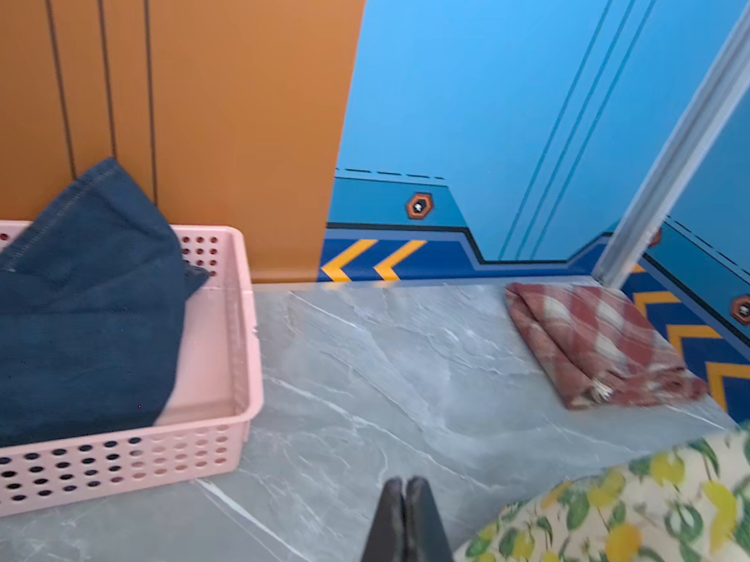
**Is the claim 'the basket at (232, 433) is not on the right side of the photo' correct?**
Yes.

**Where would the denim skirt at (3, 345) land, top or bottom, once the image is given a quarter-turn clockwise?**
Top.

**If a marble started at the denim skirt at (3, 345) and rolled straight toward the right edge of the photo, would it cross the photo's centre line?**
Yes.

